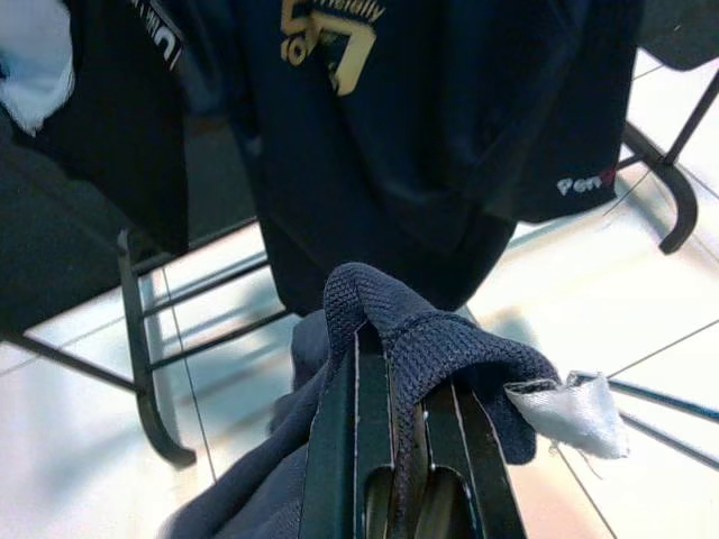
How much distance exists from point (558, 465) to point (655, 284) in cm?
40.6

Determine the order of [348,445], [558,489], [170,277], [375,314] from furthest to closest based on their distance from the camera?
[170,277], [558,489], [375,314], [348,445]

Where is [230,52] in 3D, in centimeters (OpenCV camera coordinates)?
(-11.7, -19.2, 39.2)

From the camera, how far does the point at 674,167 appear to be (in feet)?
2.692

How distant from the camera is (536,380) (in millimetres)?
81

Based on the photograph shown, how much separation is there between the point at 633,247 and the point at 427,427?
3.329 feet

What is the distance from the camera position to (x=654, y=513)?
0.713 metres

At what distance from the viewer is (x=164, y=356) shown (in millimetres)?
986

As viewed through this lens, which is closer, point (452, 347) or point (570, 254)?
point (452, 347)

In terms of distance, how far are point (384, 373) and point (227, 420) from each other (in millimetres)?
919

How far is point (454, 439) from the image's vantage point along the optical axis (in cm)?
6.9

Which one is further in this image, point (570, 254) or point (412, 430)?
point (570, 254)

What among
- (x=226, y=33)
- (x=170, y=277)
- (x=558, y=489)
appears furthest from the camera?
(x=170, y=277)

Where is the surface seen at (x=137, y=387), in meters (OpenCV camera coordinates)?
(-0.391, 0.204, 0.774)

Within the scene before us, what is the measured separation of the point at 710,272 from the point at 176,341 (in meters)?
1.117

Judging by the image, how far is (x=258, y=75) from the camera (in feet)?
1.321

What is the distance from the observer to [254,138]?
17.80 inches

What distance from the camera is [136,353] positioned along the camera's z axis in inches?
36.35

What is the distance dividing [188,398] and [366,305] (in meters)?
0.955

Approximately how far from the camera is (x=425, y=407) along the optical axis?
74 mm

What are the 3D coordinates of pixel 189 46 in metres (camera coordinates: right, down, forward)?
(-0.149, -0.192, 0.382)

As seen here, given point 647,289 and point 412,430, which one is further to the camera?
point 647,289
